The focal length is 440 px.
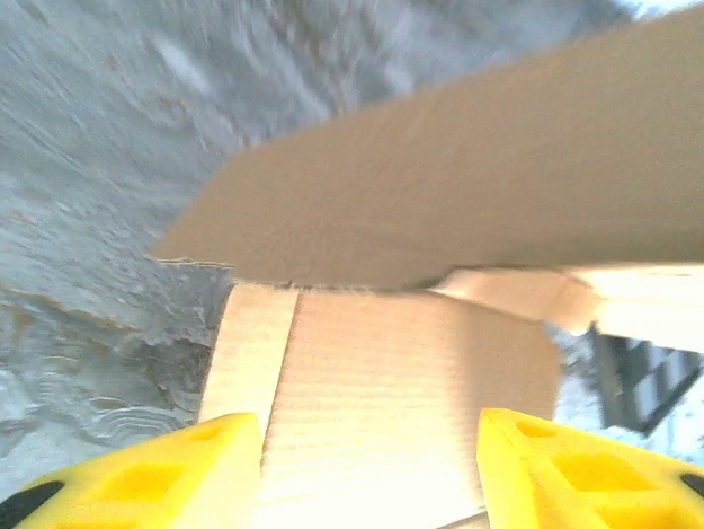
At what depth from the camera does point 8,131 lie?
0.630 feet

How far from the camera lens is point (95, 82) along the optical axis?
0.693 ft

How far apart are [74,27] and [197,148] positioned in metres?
0.074

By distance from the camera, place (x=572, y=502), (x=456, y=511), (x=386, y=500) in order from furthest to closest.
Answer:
(x=456, y=511) > (x=386, y=500) > (x=572, y=502)

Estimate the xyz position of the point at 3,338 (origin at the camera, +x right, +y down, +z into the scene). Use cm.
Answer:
(-14.9, 3.2, 18.9)

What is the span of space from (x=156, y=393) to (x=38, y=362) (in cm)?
5.3

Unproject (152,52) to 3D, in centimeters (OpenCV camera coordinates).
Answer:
(-10.2, -10.8, 22.6)

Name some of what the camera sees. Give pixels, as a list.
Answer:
- raised panel (468, 187)

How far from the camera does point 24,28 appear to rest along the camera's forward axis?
7.73 inches

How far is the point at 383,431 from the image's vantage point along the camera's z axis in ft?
0.879

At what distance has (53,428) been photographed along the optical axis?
198 mm

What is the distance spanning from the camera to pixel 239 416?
0.086 m

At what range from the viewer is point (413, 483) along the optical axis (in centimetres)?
29.1

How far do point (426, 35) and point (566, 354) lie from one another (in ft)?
1.068

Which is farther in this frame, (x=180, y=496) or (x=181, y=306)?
(x=181, y=306)

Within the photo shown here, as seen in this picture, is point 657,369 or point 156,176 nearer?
point 156,176

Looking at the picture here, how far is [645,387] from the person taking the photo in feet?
1.498

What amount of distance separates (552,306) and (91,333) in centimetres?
33.6
